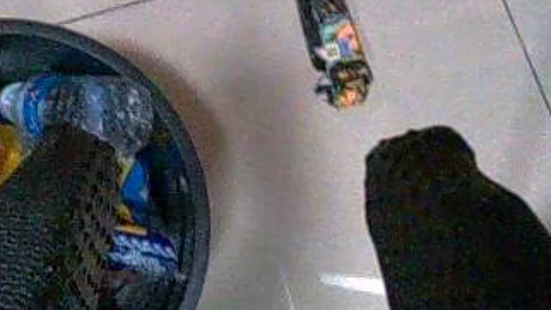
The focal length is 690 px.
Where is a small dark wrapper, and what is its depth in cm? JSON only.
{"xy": [334, 47], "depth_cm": 67.1}
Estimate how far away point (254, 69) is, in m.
0.69
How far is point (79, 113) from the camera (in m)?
0.43
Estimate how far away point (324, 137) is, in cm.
67.7
